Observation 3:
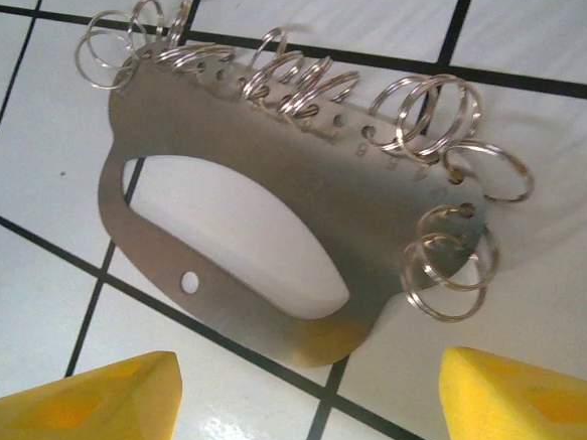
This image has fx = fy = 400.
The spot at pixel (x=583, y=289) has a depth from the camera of 9 centimetres.
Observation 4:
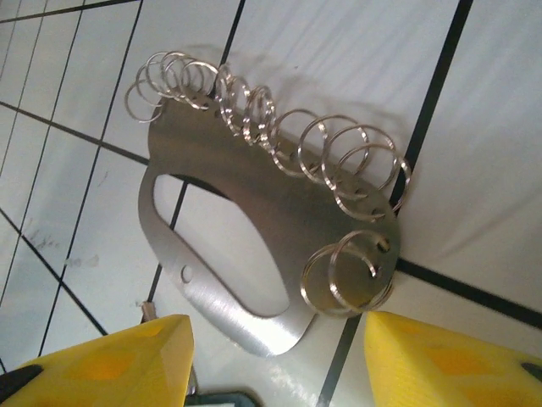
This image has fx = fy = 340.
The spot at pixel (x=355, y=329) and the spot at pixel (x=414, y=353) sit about 4 centimetres from each other.
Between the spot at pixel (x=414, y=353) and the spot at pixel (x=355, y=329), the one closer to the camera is the spot at pixel (x=414, y=353).
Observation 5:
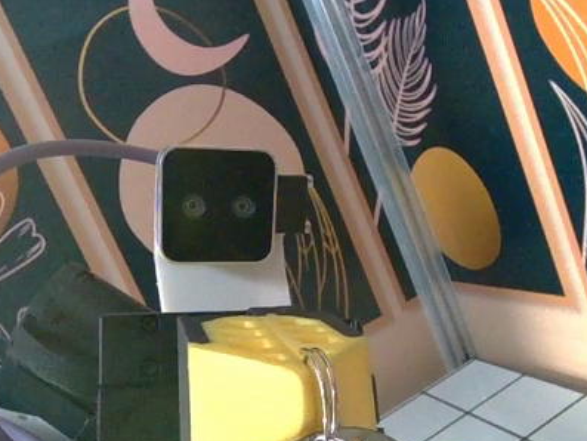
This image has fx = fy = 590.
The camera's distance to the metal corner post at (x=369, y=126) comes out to 85 centimetres.
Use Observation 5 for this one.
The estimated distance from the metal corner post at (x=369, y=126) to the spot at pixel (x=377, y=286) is 23 centimetres.
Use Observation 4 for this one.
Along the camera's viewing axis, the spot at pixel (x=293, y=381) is 11 centimetres out.
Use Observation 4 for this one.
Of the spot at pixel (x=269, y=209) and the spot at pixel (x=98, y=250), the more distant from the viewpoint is the spot at pixel (x=98, y=250).
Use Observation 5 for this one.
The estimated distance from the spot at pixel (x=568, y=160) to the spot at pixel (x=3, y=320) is 66 centimetres.
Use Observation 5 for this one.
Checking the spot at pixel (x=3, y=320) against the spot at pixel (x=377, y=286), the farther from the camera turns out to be the spot at pixel (x=377, y=286).
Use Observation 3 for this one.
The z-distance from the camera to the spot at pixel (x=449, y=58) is 11 centimetres.
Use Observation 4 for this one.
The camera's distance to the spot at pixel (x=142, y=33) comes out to 21 centimetres.
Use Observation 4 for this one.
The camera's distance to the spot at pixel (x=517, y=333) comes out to 8 centimetres.
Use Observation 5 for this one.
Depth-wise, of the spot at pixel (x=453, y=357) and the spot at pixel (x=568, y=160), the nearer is the spot at pixel (x=568, y=160).
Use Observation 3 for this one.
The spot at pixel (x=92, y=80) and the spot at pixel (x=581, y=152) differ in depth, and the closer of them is the spot at pixel (x=581, y=152).
